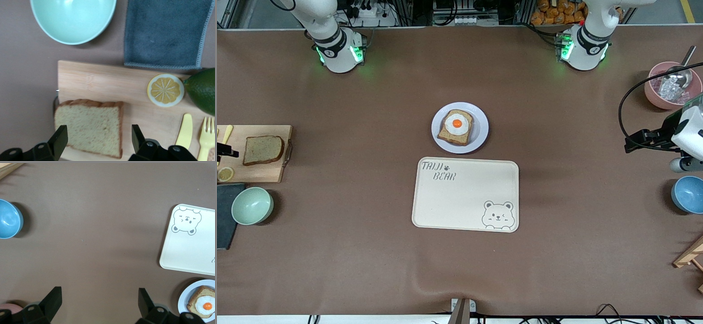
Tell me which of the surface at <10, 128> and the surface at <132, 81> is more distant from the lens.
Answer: The surface at <10, 128>
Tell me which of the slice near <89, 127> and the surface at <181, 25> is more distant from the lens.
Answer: The slice near <89, 127>
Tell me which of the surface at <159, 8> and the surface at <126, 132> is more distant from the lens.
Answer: The surface at <126, 132>
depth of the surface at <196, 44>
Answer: 20.1 cm
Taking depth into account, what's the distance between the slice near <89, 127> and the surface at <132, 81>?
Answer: 12.3 cm
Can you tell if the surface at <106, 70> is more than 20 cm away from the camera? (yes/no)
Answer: Yes
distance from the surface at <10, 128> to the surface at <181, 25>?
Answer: 45.8 cm
